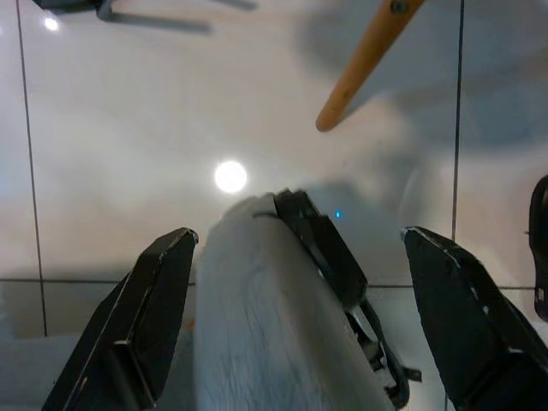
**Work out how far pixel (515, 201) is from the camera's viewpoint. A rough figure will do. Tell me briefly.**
Pixel (515, 201) lies at roughly 47 cm from the camera.

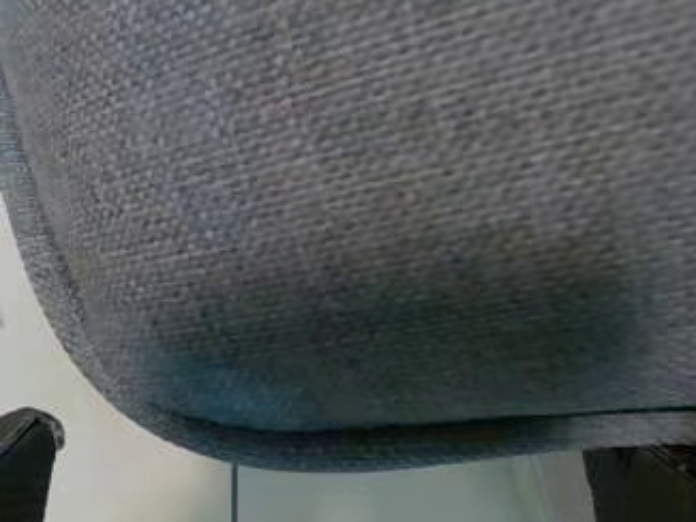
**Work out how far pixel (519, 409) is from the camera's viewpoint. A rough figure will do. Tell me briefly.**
Pixel (519, 409) lies at roughly 9 cm from the camera.

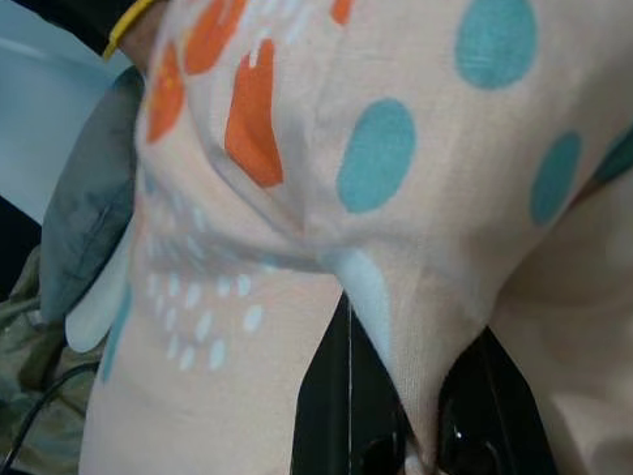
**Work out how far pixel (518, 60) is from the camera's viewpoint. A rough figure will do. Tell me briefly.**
Pixel (518, 60) lies at roughly 6 cm from the camera.

